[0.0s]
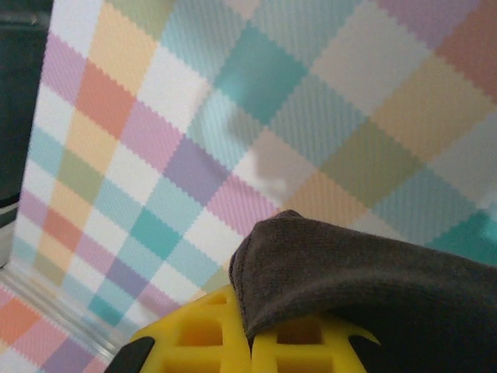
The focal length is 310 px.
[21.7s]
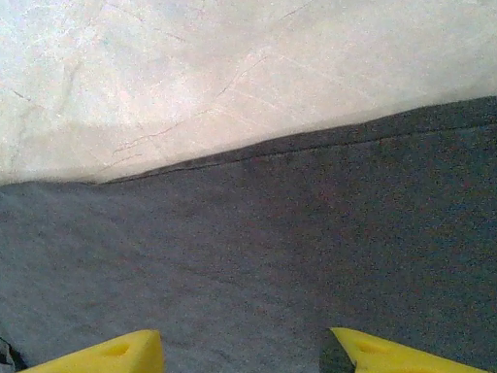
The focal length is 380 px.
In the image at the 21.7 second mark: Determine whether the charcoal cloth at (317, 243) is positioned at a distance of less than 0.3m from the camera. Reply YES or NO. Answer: YES
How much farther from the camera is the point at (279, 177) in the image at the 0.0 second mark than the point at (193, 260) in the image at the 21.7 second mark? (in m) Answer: 0.202
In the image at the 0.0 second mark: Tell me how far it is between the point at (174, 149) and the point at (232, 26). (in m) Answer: 0.190
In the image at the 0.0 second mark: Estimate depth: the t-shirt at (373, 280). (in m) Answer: 0.066
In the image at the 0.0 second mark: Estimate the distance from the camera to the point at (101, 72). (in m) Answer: 0.433
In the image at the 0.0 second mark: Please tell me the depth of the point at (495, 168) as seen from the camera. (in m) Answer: 0.332
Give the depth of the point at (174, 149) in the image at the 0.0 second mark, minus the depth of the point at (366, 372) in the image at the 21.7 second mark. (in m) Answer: 0.389
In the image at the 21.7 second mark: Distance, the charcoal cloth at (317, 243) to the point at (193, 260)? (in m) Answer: 0.077
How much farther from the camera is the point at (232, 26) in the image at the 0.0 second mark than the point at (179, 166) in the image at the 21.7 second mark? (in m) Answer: 0.138
